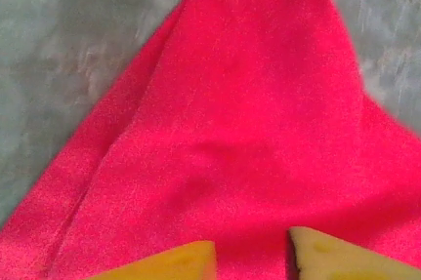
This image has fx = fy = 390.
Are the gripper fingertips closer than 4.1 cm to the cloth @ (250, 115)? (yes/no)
No
